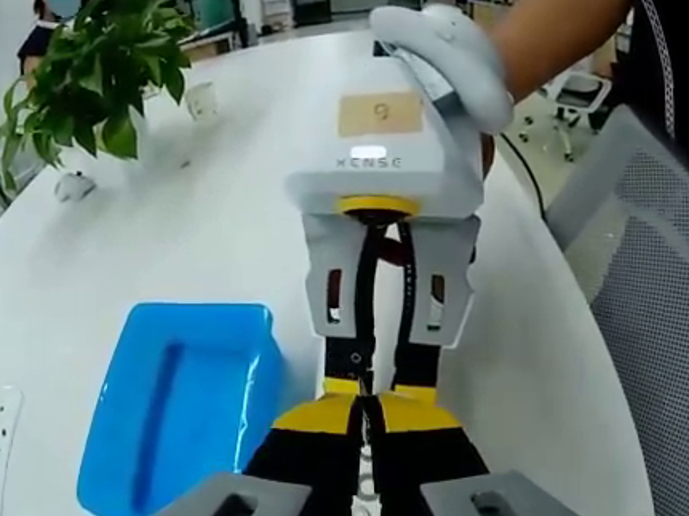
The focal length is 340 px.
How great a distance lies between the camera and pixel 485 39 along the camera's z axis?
8.4cm

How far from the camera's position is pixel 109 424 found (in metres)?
0.170

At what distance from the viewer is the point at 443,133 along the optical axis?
93 millimetres

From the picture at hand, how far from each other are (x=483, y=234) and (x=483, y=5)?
212.67 inches

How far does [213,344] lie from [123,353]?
0.074m

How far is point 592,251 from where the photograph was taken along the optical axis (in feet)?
0.909

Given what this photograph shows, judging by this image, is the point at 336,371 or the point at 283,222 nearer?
the point at 336,371

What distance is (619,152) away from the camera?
0.752 feet

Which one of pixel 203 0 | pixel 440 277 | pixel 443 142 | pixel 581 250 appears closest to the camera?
pixel 443 142

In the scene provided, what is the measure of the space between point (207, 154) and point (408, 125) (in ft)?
1.660

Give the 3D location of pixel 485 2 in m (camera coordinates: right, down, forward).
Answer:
(2.070, -3.836, 3.657)

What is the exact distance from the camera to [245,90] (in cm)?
76.3

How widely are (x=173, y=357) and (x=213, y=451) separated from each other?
9.2 centimetres

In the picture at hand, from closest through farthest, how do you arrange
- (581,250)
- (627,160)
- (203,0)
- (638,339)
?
(638,339), (627,160), (581,250), (203,0)

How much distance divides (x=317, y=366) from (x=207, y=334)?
0.287ft

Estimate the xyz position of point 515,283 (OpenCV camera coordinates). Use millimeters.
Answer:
(148, 23, 265)

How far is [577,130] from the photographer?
6.242 feet

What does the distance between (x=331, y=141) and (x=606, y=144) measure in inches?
11.78

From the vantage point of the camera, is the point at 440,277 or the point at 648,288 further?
the point at 648,288

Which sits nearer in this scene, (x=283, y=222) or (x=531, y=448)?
(x=531, y=448)

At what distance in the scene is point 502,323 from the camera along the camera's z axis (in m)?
0.242

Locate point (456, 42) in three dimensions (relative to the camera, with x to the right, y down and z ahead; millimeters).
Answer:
(34, -66, 84)

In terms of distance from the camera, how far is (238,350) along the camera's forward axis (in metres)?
0.245
